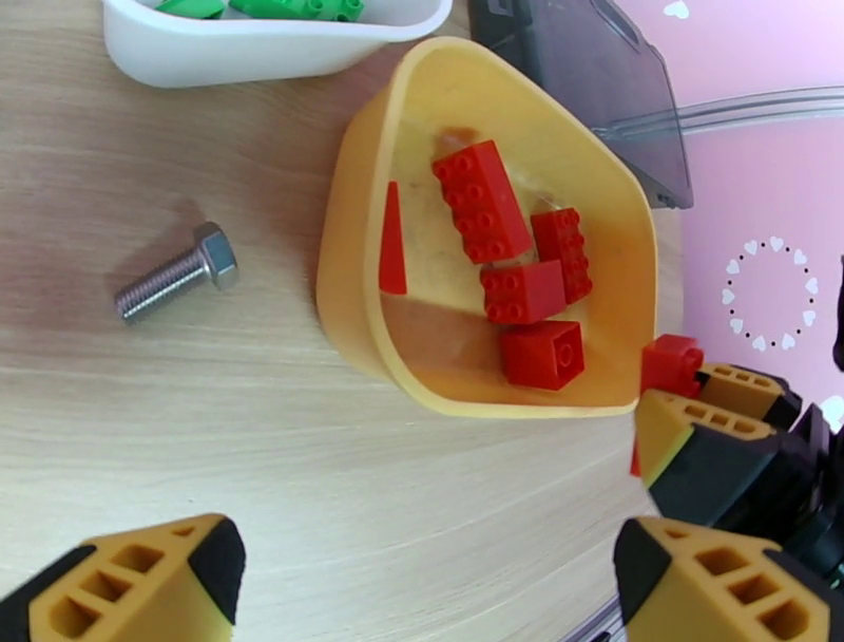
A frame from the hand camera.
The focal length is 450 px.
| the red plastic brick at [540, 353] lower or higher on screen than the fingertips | Higher |
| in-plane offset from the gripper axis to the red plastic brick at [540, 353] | Right by 6.3 centimetres, down by 3.9 centimetres |
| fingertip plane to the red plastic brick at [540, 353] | 15.2 centimetres |
